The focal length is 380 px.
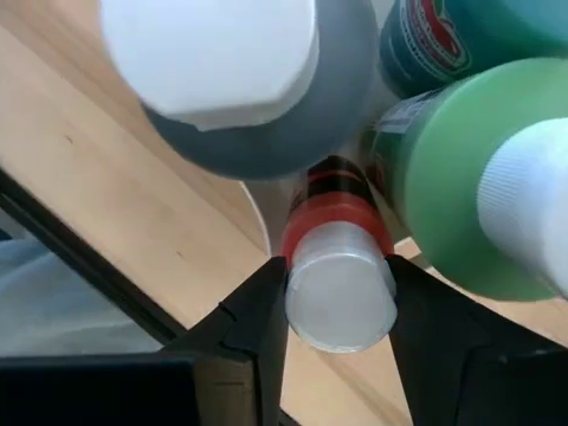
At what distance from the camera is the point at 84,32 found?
0.702ft

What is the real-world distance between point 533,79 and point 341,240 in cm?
5.0

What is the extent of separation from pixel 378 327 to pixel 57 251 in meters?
0.222

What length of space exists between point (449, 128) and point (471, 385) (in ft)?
0.148

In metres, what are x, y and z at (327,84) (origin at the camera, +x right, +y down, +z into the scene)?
(0.008, -0.023, 0.070)

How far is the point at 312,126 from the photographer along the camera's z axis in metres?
0.072

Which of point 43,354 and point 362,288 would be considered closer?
point 362,288

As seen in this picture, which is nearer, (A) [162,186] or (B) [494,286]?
(B) [494,286]

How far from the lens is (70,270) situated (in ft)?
0.807

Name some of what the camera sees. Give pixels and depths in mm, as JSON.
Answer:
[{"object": "small red-banded bottle", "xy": [335, 255], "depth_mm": 85}]

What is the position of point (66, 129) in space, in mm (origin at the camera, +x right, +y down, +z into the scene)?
(-124, -48, 227)

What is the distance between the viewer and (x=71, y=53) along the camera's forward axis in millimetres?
218

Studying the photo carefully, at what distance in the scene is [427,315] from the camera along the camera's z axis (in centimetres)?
7.3

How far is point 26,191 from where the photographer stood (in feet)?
0.782

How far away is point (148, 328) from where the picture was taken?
247 millimetres

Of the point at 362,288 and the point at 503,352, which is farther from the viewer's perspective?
the point at 362,288

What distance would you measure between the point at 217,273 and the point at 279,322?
0.510 feet

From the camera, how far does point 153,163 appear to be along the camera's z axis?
0.738 ft
